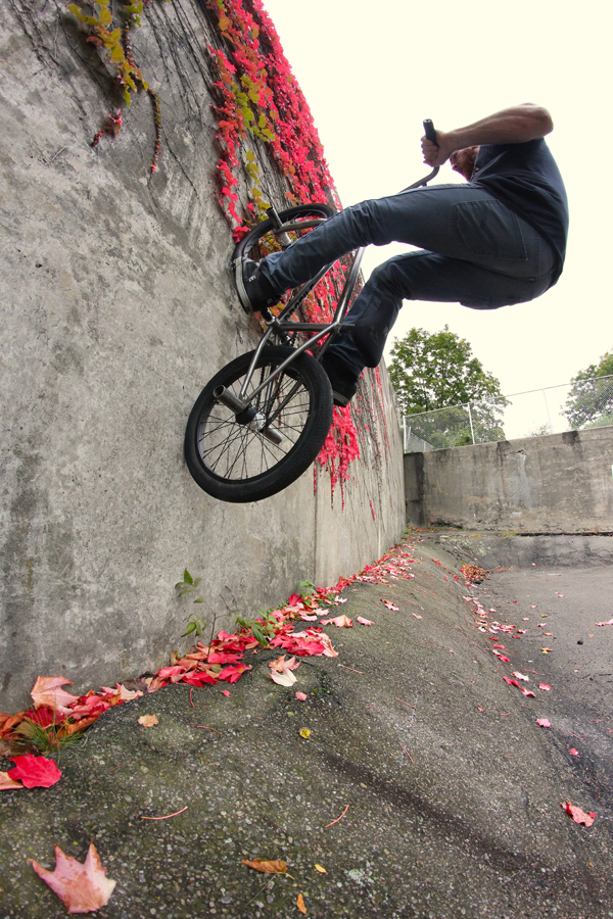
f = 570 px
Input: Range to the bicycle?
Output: About 1.89 metres
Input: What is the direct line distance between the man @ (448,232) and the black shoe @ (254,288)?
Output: About 0.71 metres
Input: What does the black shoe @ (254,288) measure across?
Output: About 0.13 metres
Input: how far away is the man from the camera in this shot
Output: About 1.79 metres
